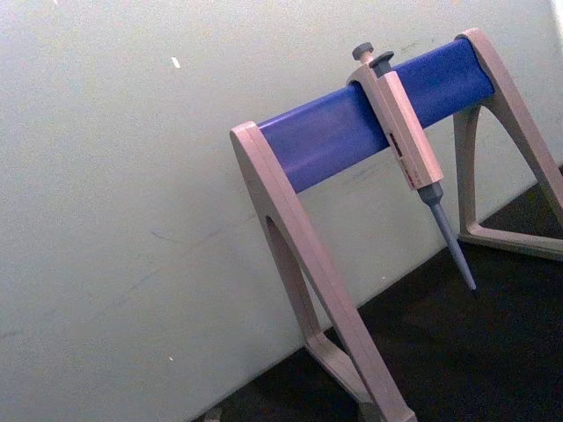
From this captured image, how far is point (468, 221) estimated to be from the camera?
36.7cm

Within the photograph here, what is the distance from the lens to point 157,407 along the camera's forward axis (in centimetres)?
39.4

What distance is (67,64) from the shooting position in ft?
0.994

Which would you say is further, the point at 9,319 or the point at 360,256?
the point at 360,256

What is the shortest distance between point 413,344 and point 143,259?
26.8cm

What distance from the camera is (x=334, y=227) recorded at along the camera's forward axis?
427 mm

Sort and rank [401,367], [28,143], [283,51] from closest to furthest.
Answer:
[401,367]
[28,143]
[283,51]

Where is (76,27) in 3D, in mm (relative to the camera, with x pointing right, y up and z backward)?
(-180, 156, -300)

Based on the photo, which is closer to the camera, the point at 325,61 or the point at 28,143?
the point at 28,143

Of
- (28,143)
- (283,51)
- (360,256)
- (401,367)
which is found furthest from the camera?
(360,256)

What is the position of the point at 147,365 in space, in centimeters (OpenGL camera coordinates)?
(-15.0, -17.7, -38.1)

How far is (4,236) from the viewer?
312 mm

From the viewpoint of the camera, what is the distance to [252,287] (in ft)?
1.336

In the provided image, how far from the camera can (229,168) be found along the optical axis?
0.370 meters

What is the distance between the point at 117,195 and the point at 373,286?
0.316 meters

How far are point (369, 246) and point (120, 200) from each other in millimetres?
293

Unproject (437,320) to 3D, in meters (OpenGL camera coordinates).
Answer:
(0.125, -0.093, -0.278)

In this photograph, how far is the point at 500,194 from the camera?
473mm

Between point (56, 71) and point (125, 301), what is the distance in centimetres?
22.9

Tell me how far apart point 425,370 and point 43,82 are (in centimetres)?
38.7

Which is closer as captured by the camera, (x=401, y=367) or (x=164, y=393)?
(x=401, y=367)

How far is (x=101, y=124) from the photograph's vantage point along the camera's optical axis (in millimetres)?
322

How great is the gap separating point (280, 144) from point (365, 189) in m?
0.262
